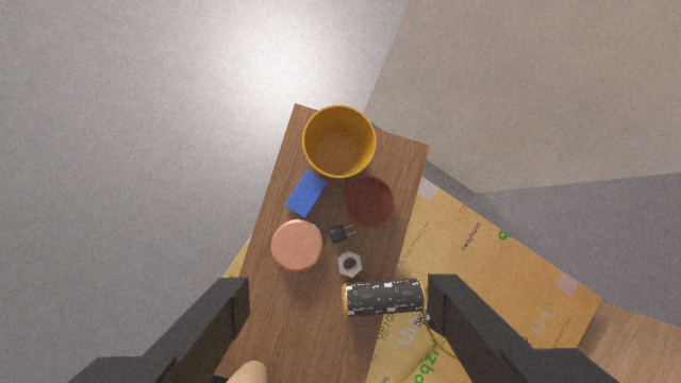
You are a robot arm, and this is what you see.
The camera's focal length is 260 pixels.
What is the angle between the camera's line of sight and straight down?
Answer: 6 degrees.
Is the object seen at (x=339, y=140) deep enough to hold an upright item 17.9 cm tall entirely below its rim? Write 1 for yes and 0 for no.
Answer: 0
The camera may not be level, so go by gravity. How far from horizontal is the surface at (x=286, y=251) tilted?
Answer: 0 degrees.
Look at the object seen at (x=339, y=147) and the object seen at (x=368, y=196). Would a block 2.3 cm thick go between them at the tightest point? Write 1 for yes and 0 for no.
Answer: 0
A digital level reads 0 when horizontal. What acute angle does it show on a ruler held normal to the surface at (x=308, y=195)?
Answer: 90 degrees.
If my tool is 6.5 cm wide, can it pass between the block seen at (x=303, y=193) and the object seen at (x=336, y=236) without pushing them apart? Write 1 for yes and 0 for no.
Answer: 0
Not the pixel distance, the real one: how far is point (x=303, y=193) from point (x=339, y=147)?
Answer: 11.2 cm.
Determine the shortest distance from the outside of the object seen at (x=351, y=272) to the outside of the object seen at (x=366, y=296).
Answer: 0.8 cm.
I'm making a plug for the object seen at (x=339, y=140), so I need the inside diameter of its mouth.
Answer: 10.6 cm.
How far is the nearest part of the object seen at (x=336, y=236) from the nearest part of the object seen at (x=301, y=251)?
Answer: 1.5 cm.
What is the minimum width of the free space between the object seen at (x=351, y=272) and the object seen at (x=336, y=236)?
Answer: 2.0 cm.
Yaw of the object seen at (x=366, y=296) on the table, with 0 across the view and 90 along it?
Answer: 3 degrees.
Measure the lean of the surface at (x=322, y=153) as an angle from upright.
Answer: 90 degrees.
